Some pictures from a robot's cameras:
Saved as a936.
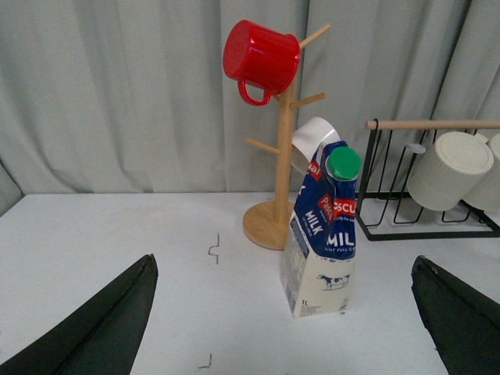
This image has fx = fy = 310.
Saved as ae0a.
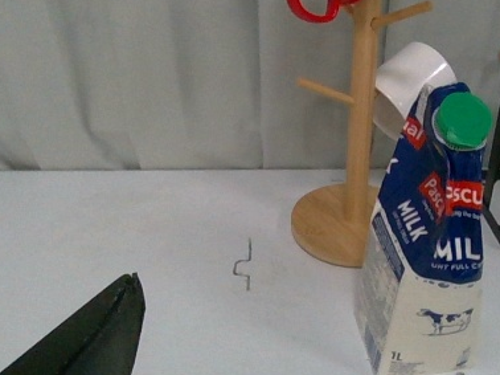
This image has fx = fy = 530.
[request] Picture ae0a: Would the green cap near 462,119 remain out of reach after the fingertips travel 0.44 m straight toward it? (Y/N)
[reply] N
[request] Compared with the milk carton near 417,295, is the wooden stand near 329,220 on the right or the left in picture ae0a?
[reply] left
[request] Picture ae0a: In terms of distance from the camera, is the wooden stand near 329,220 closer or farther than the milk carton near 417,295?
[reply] farther
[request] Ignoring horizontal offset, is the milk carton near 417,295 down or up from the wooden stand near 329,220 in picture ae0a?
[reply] down
